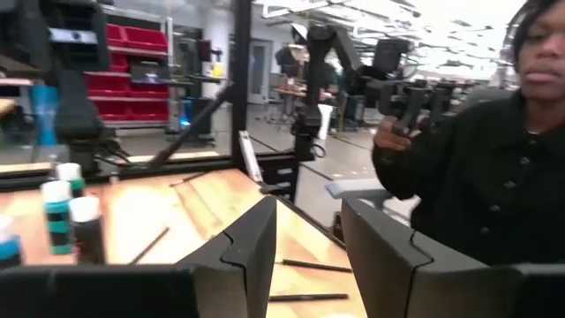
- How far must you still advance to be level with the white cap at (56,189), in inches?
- 10 in
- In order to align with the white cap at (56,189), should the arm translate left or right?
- left
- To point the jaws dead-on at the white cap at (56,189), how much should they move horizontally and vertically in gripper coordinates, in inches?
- 13 in left, 4 in down
